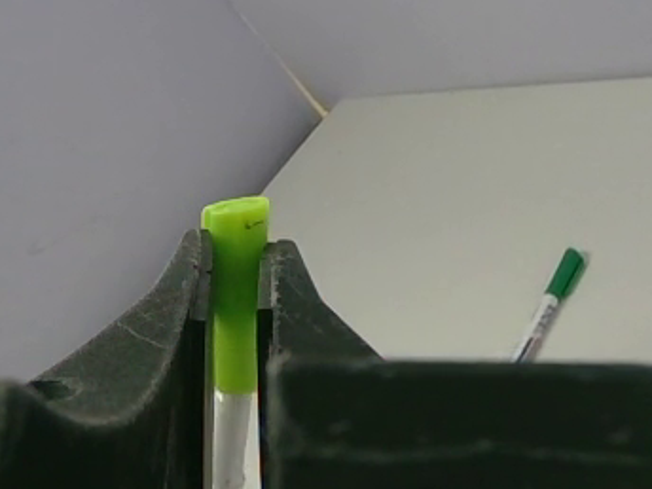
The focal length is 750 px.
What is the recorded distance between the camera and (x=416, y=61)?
2.667ft

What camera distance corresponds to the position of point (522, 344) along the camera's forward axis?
1.707 feet

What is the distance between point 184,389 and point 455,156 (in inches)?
26.23

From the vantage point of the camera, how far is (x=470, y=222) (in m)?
0.65

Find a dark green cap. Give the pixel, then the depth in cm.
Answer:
[550, 300], 52.8 cm

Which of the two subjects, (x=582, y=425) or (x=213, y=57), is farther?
(x=213, y=57)

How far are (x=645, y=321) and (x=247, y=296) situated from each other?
402 mm

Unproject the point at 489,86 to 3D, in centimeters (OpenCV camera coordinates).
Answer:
(17.1, -16.6, 77.7)

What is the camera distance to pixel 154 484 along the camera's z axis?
0.218ft

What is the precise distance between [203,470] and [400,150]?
0.71 meters

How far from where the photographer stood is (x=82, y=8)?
2.667ft

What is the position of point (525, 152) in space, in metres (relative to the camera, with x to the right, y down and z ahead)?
(0.177, -0.083, 0.668)

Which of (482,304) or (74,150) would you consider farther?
(74,150)

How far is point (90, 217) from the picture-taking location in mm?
853

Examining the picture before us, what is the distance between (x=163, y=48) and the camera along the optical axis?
0.88 meters

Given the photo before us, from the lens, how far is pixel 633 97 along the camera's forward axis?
2.076 feet

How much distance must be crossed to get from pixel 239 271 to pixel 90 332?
777 millimetres
